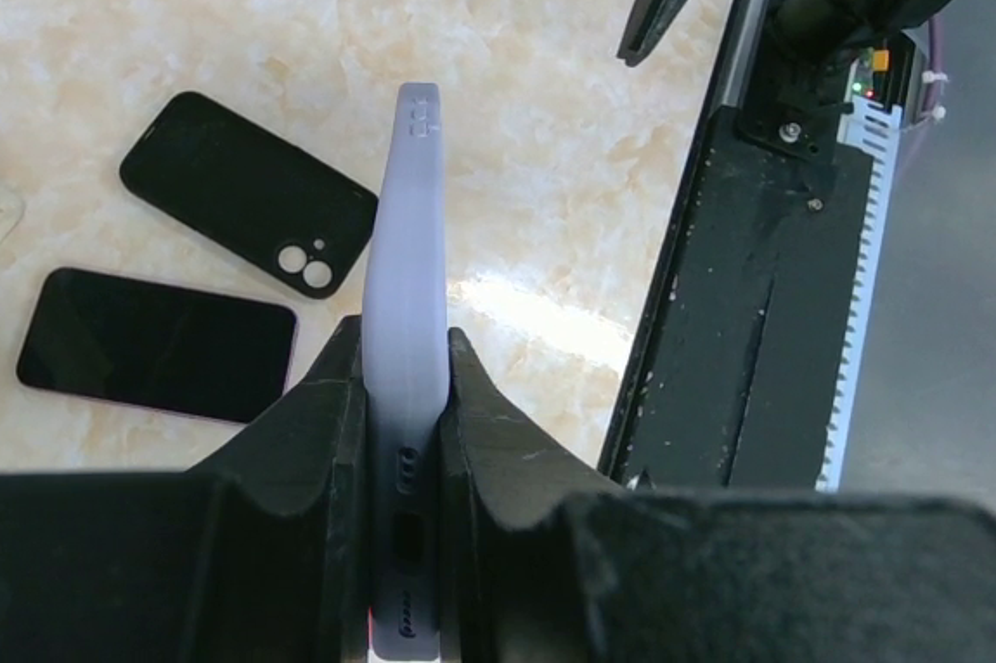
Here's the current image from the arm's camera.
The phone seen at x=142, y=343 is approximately 3 inches in width.
